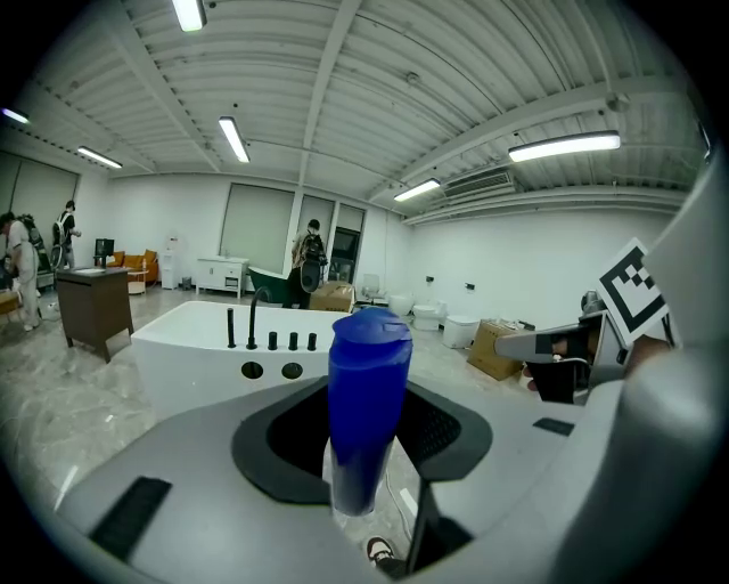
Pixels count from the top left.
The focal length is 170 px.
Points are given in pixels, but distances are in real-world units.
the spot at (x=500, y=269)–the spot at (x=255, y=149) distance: 5.0 meters
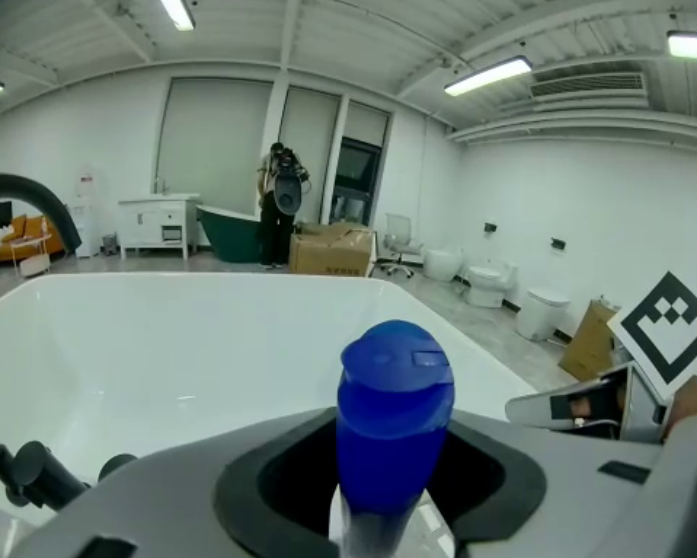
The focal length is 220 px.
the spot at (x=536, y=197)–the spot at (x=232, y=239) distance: 4.0 meters
